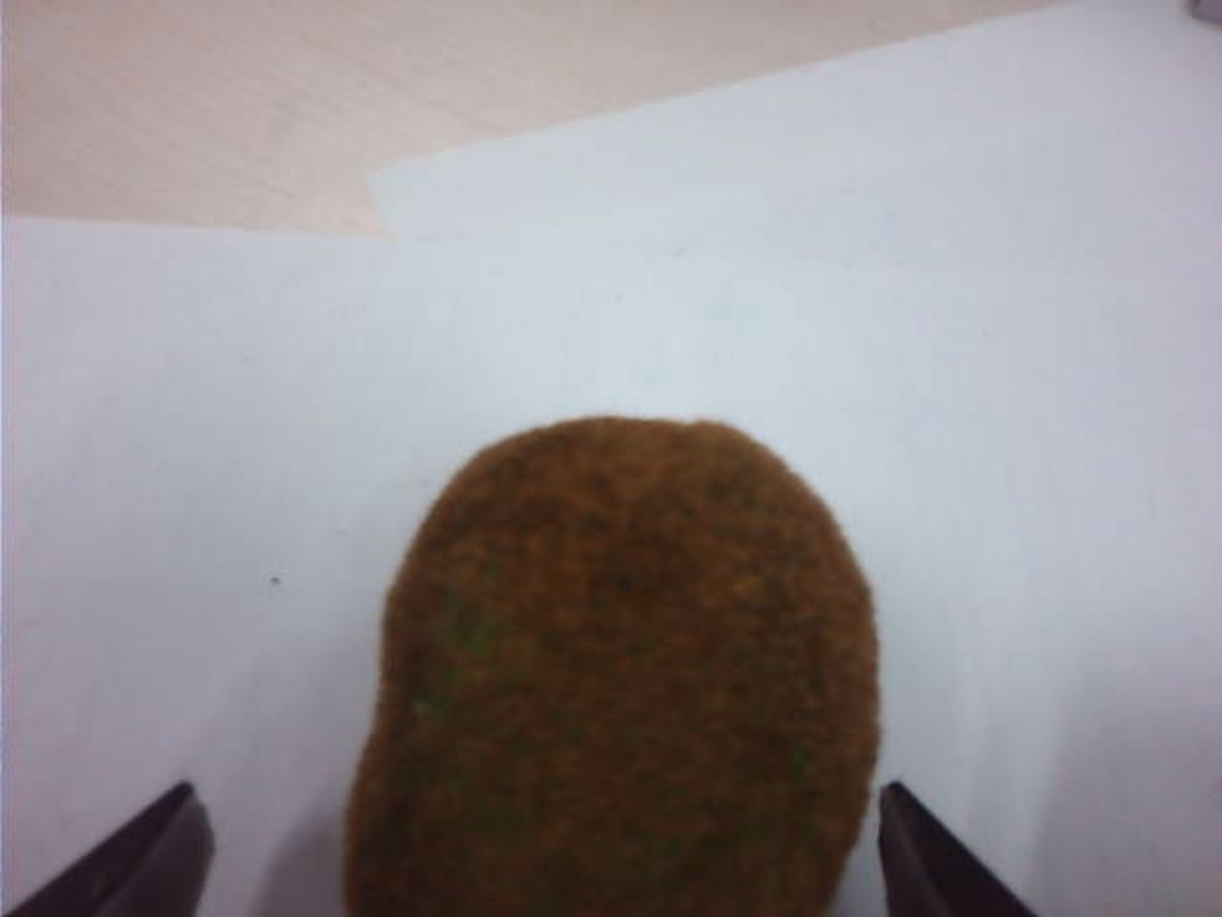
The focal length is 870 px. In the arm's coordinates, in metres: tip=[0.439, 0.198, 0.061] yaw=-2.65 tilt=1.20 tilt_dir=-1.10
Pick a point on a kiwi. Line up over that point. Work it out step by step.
Kiwi: at (625, 717)
Going straight down, the gripper lands at: (540, 793)
Gap right in the image ~ 0.008 m
Gap up in the image ~ 0.002 m
Image right, in the arm's axes = (cos(yaw), sin(yaw)) = (cos(-2.65), sin(-2.65)) = (-0.882, -0.472)
Image up, in the arm's axes = (-sin(yaw), cos(yaw)) = (0.472, -0.882)
Move = gap right * image right + gap up * image up = 0.008 * (-0.882, -0.472) + 0.002 * (0.472, -0.882) = (-0.006, -0.006) m
New position = tip + move = (0.439, 0.198) + (-0.006, -0.006) = (0.433, 0.192) m
Distance to move = sqrt((-0.006)**2 + (-0.006)**2) = 0.008 m
Lined up before the move (within 0.02 m)? 0.008 < 0.02, so yes
